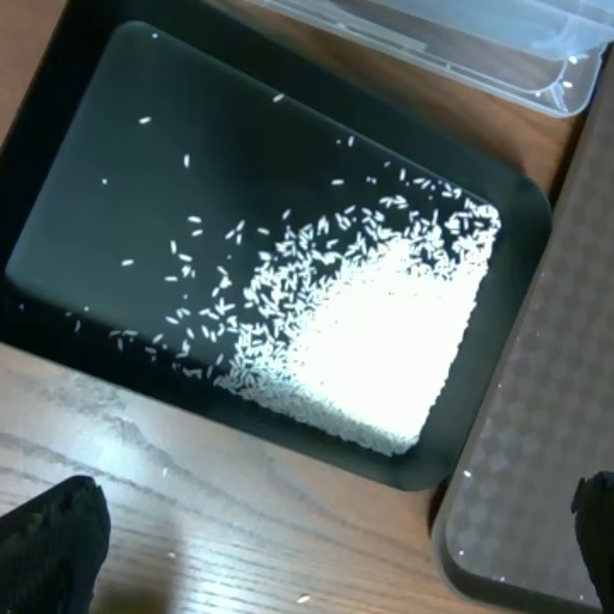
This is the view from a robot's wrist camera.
Q: What's the sideways correction so the jaws line up with the black tray at pixel column 14, row 309? Answer in a sentence.
A: Relative to the jaws, the side-to-side position of the black tray at pixel column 14, row 309 is 0.172 metres to the left.
Q: How far in front of the tool tip does the black tray at pixel column 14, row 309 sit along the gripper's pointing direction, ignoring sideways offset? Answer in a sentence.
A: The fingertips would come level with the black tray at pixel column 14, row 309 after a forward move of 0.191 metres.
